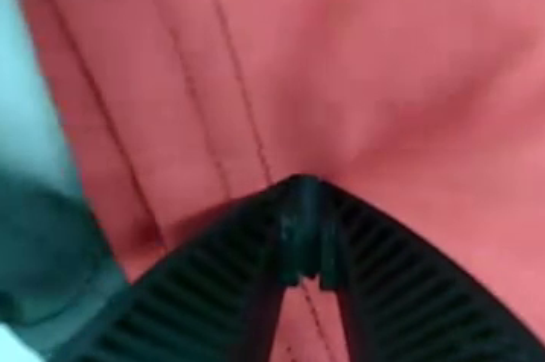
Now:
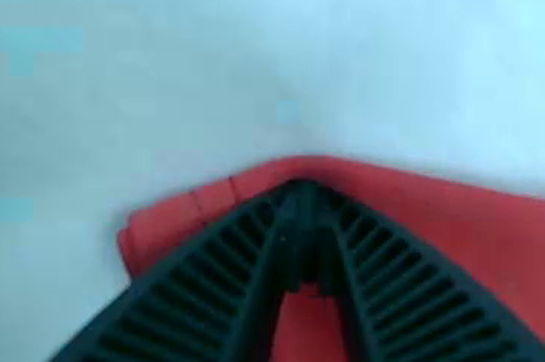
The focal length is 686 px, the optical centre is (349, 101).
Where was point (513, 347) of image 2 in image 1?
on the gripper
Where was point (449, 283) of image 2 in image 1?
on the gripper
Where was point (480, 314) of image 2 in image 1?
on the gripper
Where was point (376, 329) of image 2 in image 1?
on the gripper
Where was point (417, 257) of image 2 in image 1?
on the gripper
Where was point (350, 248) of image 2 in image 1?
on the gripper
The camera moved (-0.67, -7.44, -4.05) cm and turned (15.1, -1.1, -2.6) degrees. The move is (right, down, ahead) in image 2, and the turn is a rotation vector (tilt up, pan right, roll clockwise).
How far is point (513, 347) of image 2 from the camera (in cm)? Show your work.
Same point in image 1: it moves with the camera, so can't triangulate
Depth ≈ 8.8 cm
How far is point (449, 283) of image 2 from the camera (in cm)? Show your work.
Same point in image 1: it moves with the camera, so can't triangulate
Depth ≈ 9.9 cm
